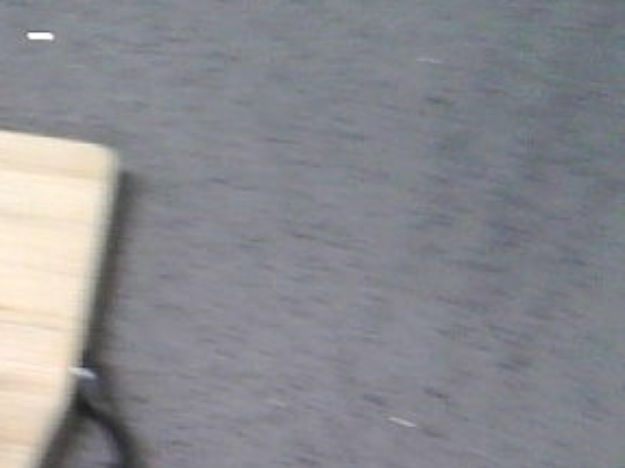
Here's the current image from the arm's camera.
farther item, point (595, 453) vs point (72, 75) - point (72, 75)
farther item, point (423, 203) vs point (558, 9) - point (558, 9)
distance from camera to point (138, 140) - 15.4 inches
